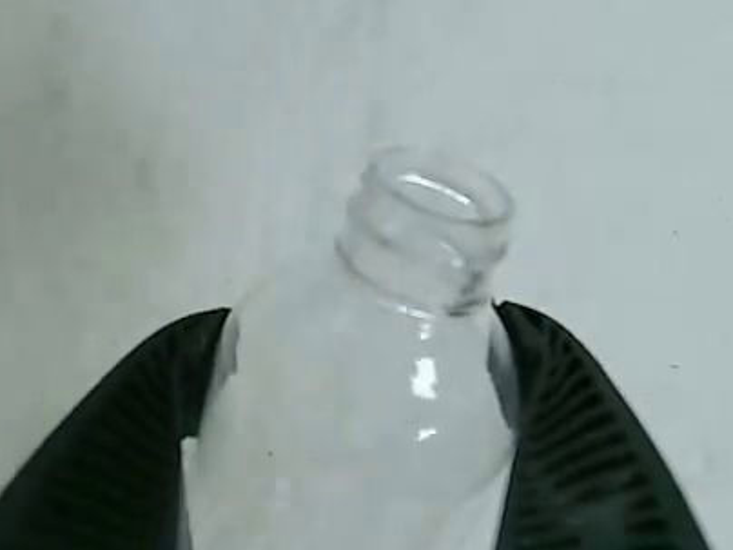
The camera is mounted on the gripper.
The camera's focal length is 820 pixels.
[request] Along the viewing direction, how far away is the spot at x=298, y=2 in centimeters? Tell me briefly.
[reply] The spot at x=298, y=2 has a depth from the camera of 21.0 centimetres.
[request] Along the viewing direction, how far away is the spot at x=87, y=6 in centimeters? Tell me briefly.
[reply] The spot at x=87, y=6 has a depth from the camera of 19.5 centimetres.
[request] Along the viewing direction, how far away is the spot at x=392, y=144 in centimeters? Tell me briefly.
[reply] The spot at x=392, y=144 has a depth from the camera of 21.6 centimetres.
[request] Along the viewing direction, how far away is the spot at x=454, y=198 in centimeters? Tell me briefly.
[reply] The spot at x=454, y=198 has a depth from the camera of 22.0 centimetres.
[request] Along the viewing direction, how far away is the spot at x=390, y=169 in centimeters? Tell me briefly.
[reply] The spot at x=390, y=169 has a depth from the camera of 21.5 centimetres.
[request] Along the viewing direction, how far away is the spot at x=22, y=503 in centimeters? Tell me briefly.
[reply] The spot at x=22, y=503 has a depth from the camera of 9.0 centimetres.
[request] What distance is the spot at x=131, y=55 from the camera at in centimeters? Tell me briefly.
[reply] The depth of the spot at x=131, y=55 is 19.8 centimetres.
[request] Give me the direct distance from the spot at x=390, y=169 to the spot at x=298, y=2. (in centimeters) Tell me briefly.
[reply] The distance of the spot at x=390, y=169 from the spot at x=298, y=2 is about 4.9 centimetres.
